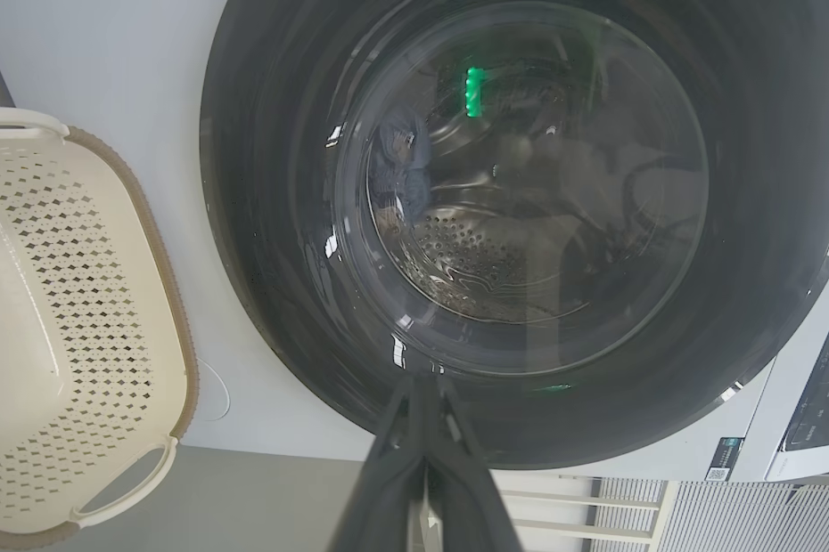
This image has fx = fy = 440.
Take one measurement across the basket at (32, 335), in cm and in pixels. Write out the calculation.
Actual size ≈ 30.3 cm
Endpoints: (32, 112), (32, 547)
Size in the image = 547 − 112 = 435 px
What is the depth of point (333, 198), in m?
0.356
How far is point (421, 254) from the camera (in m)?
0.394
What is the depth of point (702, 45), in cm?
27.5
